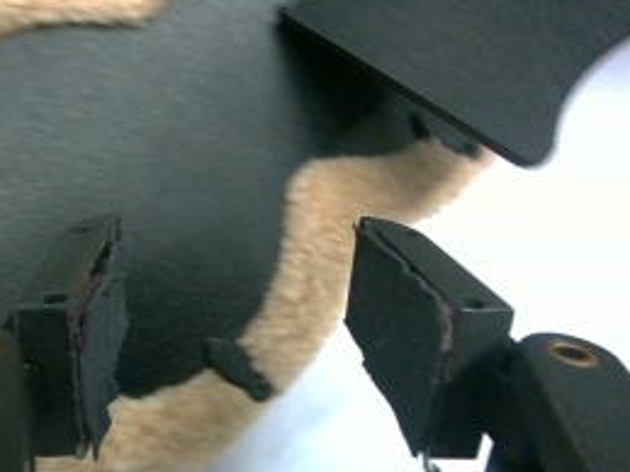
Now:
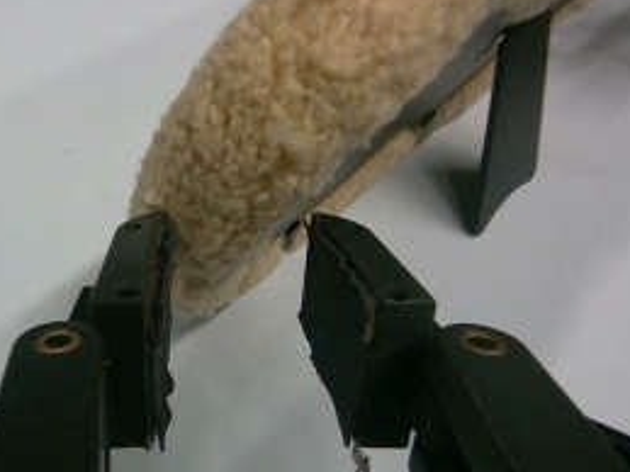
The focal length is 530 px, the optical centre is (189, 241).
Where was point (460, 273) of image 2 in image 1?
hidden
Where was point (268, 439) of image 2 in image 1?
out of view
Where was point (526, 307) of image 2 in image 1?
hidden
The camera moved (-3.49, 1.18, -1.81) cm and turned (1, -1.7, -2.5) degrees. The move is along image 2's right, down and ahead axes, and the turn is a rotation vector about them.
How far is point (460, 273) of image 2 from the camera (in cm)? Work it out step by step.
Same point in image 1: hidden, so can't triangulate
Depth ≈ 18.9 cm
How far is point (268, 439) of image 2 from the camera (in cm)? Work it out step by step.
Same point in image 1: out of view, so can't triangulate
Depth ≈ 15.1 cm
